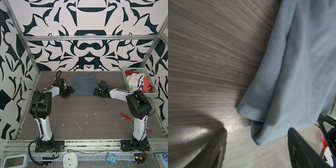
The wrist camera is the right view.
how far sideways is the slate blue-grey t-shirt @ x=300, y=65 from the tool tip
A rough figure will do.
5 cm right, roughly.
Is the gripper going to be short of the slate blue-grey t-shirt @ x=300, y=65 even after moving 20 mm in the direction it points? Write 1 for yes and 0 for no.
1
